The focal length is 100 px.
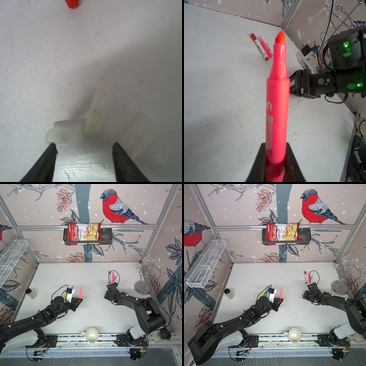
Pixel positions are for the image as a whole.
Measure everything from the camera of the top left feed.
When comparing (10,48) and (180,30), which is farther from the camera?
(10,48)

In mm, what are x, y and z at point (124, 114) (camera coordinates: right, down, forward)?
(32, 21, 102)

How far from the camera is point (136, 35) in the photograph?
0.330 ft

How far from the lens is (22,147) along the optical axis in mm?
126

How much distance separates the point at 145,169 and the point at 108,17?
14.2cm

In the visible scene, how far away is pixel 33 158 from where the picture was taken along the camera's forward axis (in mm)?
122

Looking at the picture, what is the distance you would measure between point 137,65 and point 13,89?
15.2 centimetres

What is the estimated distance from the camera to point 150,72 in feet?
0.32

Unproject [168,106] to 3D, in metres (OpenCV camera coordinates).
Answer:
(0.068, 0.012, 0.094)

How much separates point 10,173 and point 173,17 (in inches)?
9.67

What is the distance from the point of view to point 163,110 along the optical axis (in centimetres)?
9.5

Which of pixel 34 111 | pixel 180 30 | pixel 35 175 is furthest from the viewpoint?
pixel 34 111

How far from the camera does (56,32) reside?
0.12 metres

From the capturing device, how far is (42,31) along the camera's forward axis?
123 millimetres

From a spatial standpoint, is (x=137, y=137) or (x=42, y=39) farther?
(x=42, y=39)

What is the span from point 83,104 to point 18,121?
3.63 inches

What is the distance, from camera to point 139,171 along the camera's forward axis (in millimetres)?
66
